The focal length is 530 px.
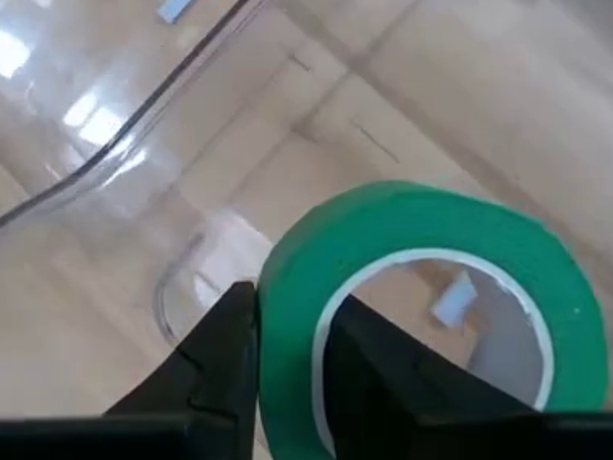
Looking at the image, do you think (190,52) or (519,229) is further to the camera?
(190,52)

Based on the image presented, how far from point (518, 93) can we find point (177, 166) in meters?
0.142

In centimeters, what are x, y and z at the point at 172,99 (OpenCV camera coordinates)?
(-6.0, -5.8, 22.8)

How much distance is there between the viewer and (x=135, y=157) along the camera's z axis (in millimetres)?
228

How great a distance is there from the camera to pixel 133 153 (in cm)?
22.8

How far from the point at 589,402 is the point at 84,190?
0.203m

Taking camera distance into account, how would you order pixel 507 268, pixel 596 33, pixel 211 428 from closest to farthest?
1. pixel 211 428
2. pixel 507 268
3. pixel 596 33

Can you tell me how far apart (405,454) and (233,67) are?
19.4cm

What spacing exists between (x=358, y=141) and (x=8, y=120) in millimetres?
164

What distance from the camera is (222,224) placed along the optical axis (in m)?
0.223

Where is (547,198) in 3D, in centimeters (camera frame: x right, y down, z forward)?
(9.1, -1.2, 21.4)

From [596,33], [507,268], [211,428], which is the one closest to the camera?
[211,428]

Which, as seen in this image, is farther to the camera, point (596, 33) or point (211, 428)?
point (596, 33)

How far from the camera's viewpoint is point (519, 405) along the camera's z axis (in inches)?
2.57

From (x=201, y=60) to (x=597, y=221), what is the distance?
0.563 feet

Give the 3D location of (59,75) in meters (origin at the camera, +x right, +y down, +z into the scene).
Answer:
(-0.116, -0.073, 0.233)

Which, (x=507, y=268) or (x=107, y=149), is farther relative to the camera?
(x=107, y=149)

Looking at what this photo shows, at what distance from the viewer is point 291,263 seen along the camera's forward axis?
9.2cm

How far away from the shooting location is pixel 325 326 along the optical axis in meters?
0.091

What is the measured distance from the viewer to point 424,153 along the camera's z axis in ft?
0.717

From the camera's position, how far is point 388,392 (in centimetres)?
6.7

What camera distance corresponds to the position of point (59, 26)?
23.4 centimetres

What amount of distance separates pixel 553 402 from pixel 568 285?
0.022 m
